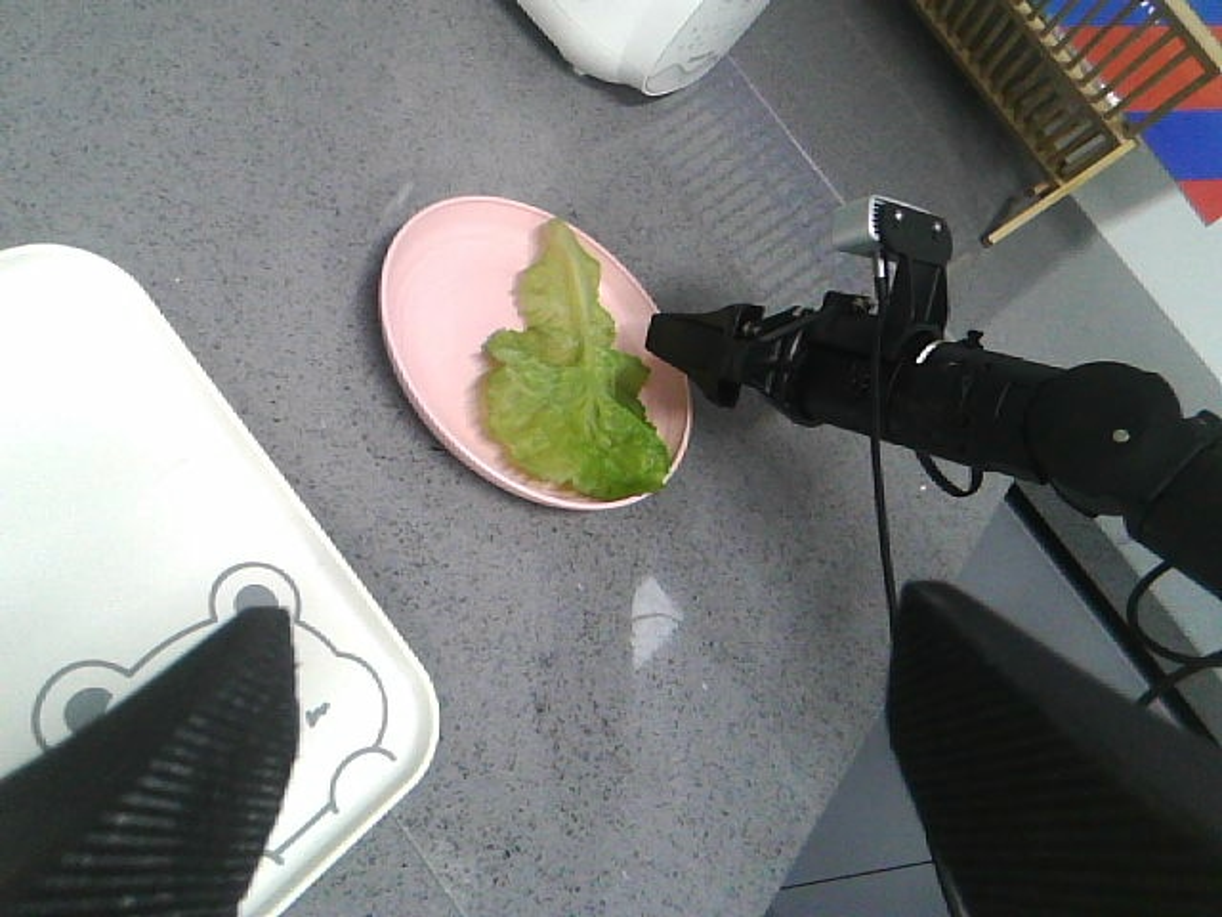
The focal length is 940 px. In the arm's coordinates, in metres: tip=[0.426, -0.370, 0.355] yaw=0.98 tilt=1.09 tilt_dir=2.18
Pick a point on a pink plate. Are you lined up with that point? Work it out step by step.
Pink plate: at (451, 268)
Where the gripper would land if it went straight down: (79, 903)
Offset right in the picture ~ 0.100 m
Offset up in the picture ~ 0.325 m
Picture right, in the arm's axes = (cos(yaw), sin(yaw)) = (cos(0.98), sin(0.98)) = (0.557, 0.830)
Picture up, in the arm's axes = (-sin(yaw), cos(yaw)) = (-0.830, 0.557)
Move = offset right * picture right + offset up * picture up = 0.100 * (0.557, 0.830) + 0.325 * (-0.830, 0.557) = (-0.214, 0.264) m
Goal = tip + move = (0.426, -0.370) + (-0.214, 0.264) = (0.212, -0.106) m
Length of the move = sqrt((-0.214)**2 + 0.264**2) = 0.340 m
Lined up (within 0.02 m)? 0.340 >= 0.02, so no
